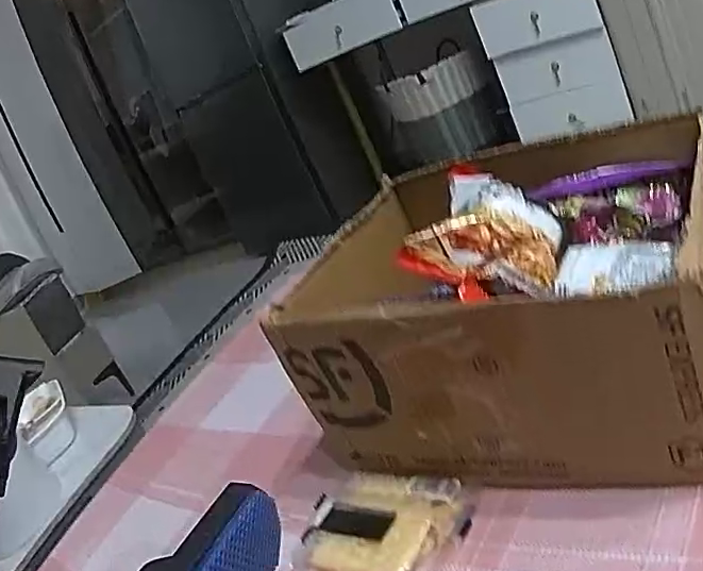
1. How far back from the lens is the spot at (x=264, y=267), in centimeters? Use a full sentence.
The z-distance from the camera to the spot at (x=264, y=267) is 242.7 cm.
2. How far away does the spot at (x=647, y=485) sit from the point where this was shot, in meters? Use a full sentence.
The z-distance from the camera to the spot at (x=647, y=485) is 0.230 m.
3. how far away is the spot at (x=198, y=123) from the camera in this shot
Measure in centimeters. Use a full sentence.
The estimated depth of the spot at (x=198, y=123) from the camera is 237.2 cm.
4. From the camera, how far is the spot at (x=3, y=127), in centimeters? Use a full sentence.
Relative to the camera, the spot at (x=3, y=127) sits at a depth of 301.1 cm.
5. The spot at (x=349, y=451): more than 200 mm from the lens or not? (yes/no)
Yes
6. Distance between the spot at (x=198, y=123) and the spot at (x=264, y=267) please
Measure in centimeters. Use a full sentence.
As the crow flies, the spot at (x=198, y=123) to the spot at (x=264, y=267) is 59.5 cm.
